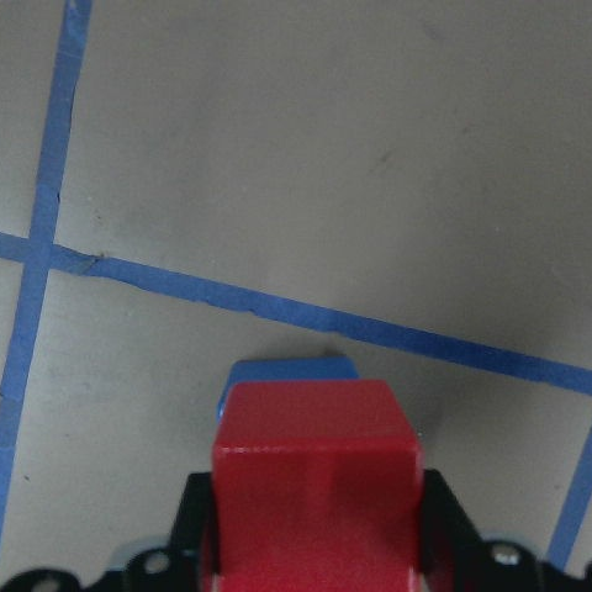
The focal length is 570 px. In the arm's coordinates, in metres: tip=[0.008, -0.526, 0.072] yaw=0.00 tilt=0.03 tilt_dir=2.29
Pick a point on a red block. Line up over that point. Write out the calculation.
Red block: at (318, 471)
Going straight down, the gripper lands at: (312, 502)
Offset right in the image ~ 0.001 m
Offset up in the image ~ 0.017 m
Image right, in the arm's axes = (cos(yaw), sin(yaw)) = (cos(0.00), sin(0.00)) = (1.000, 0.000)
Image up, in the arm's axes = (-sin(yaw), cos(yaw)) = (0.000, 1.000)
Move = offset right * image right + offset up * image up = 0.001 * (1.000, 0.000) + 0.017 * (0.000, 1.000) = (0.001, 0.017) m
New position = tip + move = (0.008, -0.526) + (0.001, 0.017) = (0.009, -0.509) m
Length of the move = sqrt(0.001**2 + 0.017**2) = 0.017 m
Lined up to begin with (within 0.02 m)? 0.017 < 0.02, so yes
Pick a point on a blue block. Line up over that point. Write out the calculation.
Blue block: at (305, 369)
Going straight down, the gripper lands at: (312, 502)
Offset right in the image ~ 0.001 m
Offset up in the image ~ 0.025 m
Image right, in the arm's axes = (cos(yaw), sin(yaw)) = (cos(0.00), sin(0.00)) = (1.000, 0.000)
Image up, in the arm's axes = (-sin(yaw), cos(yaw)) = (0.000, 1.000)
Move = offset right * image right + offset up * image up = 0.001 * (1.000, 0.000) + 0.025 * (0.000, 1.000) = (0.001, 0.025) m
New position = tip + move = (0.008, -0.526) + (0.001, 0.025) = (0.009, -0.501) m
Length of the move = sqrt(0.001**2 + 0.025**2) = 0.025 m
Lined up to begin with (within 0.02 m)? 0.025 >= 0.02, so no
